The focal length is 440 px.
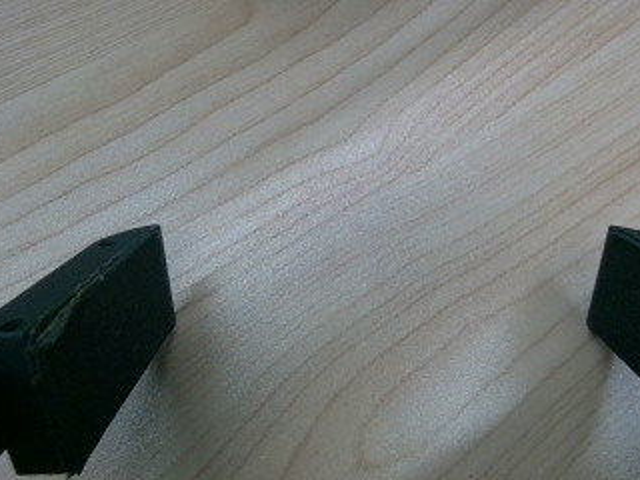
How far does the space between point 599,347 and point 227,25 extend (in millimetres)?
165

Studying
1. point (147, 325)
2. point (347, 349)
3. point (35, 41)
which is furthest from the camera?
point (35, 41)

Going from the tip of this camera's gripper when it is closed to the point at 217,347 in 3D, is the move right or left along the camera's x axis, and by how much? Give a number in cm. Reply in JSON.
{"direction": "left", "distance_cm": 4.5}

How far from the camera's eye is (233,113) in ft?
0.489

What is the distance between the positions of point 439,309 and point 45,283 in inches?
3.78

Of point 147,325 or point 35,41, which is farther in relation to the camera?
point 35,41

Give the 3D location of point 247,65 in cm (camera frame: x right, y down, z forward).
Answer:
(-2.6, -6.2, 15.6)

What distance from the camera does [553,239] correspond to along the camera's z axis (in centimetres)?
13.1

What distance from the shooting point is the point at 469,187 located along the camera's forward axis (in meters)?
0.139

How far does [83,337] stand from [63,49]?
0.446 feet

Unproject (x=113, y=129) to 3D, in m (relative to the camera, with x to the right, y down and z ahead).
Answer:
(-0.069, -0.037, 0.149)

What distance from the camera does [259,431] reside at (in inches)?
4.55

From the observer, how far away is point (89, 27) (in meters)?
0.165

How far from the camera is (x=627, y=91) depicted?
0.482 feet

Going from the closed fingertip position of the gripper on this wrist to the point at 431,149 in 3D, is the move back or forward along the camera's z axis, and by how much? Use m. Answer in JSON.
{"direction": "forward", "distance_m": 0.031}

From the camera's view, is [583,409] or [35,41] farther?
[35,41]

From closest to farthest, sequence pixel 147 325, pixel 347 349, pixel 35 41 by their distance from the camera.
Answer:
1. pixel 147 325
2. pixel 347 349
3. pixel 35 41

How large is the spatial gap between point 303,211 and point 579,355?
9.1cm

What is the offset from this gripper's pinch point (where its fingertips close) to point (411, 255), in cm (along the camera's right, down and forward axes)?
(1.1, -0.3, 1.9)

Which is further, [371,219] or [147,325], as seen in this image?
[371,219]

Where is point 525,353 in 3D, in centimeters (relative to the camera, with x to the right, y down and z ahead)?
(5.8, 3.2, 11.9)

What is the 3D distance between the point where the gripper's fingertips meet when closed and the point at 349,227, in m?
0.027

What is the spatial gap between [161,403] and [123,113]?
0.313 ft

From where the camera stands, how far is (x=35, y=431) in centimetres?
6.6

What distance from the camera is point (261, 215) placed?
0.453 ft

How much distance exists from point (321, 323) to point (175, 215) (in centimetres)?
5.7

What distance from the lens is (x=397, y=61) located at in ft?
0.506
